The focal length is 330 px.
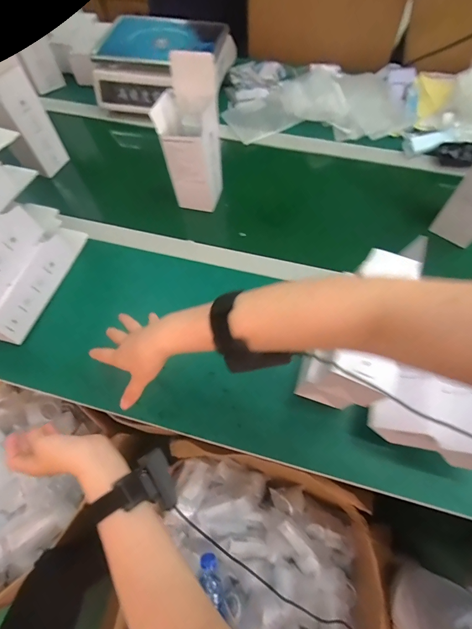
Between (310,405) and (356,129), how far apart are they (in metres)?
0.617

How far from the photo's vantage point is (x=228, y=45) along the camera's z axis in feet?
2.629

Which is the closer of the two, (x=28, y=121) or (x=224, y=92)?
(x=28, y=121)

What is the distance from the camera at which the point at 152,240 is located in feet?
2.171

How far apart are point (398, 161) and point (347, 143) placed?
120 millimetres

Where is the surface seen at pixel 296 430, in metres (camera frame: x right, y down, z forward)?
(0.090, 0.173, 0.492)

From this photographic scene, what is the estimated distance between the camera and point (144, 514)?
352 millimetres

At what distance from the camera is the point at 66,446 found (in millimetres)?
373

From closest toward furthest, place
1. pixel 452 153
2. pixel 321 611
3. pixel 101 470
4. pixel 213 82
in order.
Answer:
1. pixel 101 470
2. pixel 213 82
3. pixel 452 153
4. pixel 321 611

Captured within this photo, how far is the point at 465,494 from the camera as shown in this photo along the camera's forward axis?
443 mm

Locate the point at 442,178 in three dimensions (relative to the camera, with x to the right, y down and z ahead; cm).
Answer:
(44.6, -29.3, 72.0)

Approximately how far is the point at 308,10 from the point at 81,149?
747mm

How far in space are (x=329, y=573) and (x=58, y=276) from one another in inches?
38.07

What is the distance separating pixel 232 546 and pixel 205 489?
0.154 m

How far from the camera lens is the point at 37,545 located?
2.820 feet

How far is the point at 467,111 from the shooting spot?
0.762 metres

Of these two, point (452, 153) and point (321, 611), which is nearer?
point (452, 153)

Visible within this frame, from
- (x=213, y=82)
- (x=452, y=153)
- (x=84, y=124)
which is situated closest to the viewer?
(x=213, y=82)

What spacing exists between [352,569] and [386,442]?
0.669 meters

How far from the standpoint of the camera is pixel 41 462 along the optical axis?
1.233 feet

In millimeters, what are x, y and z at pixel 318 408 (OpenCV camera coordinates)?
(124, 142, 498)

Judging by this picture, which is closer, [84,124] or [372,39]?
[372,39]

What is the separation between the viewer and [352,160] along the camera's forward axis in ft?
2.554
